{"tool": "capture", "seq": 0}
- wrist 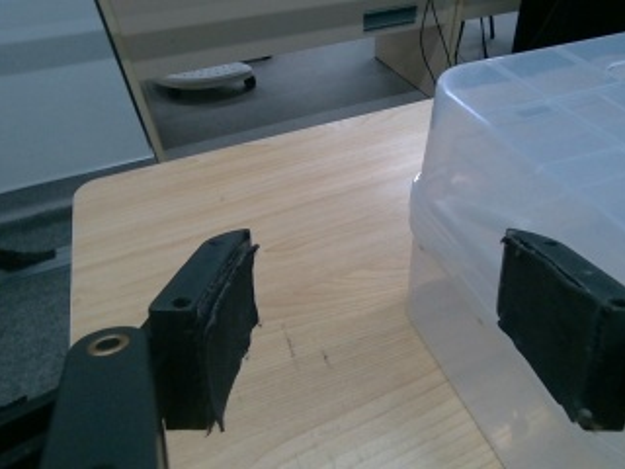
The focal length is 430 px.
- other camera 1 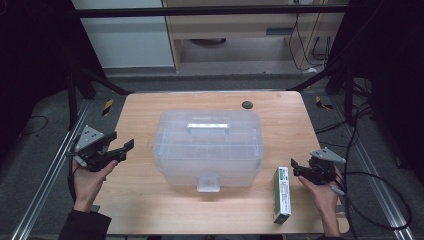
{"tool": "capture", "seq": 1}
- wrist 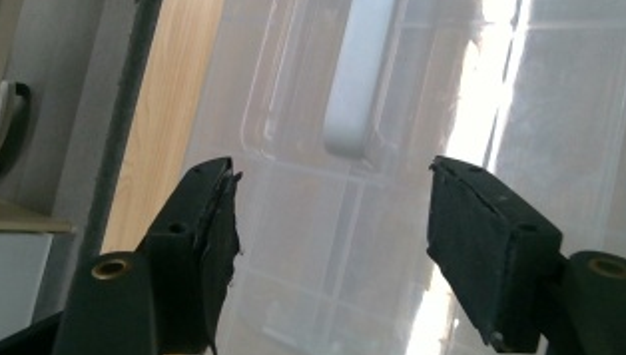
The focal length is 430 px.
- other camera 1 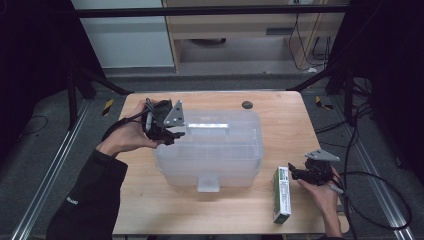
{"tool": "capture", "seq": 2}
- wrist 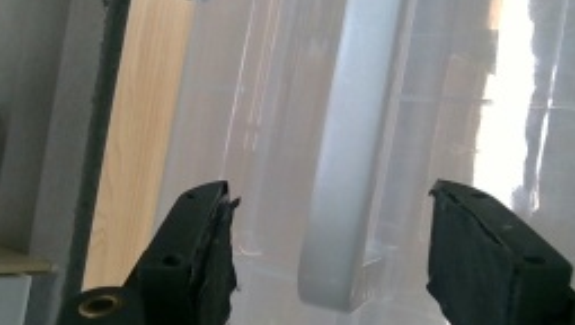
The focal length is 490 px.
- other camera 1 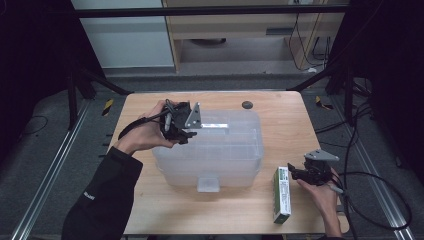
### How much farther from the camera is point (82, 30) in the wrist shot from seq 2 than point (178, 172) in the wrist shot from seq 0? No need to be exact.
107cm

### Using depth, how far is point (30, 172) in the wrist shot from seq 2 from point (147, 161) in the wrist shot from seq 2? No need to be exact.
133cm

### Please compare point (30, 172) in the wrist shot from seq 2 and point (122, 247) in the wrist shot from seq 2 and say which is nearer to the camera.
point (122, 247) in the wrist shot from seq 2

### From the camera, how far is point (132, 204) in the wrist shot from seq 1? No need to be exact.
47cm

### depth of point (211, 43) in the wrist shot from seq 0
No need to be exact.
134cm

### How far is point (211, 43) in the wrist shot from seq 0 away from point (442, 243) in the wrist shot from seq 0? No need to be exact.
132cm

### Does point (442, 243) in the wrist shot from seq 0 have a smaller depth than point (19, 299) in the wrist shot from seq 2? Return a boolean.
true

